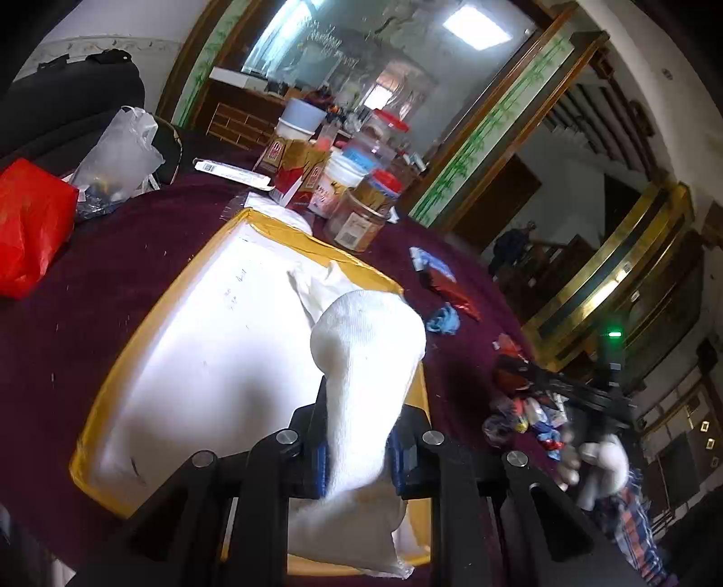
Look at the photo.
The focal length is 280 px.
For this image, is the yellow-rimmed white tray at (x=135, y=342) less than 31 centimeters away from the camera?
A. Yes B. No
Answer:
A
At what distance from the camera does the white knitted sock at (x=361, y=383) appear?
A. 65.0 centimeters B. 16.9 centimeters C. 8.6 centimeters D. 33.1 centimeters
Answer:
C
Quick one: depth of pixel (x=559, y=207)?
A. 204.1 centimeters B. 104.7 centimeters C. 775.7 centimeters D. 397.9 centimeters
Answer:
D
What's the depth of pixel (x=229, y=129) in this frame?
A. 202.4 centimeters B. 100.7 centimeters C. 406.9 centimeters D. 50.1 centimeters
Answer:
B
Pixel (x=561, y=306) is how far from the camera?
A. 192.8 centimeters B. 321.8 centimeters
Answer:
A
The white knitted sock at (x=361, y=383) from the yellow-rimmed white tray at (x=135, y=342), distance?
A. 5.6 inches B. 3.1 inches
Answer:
A
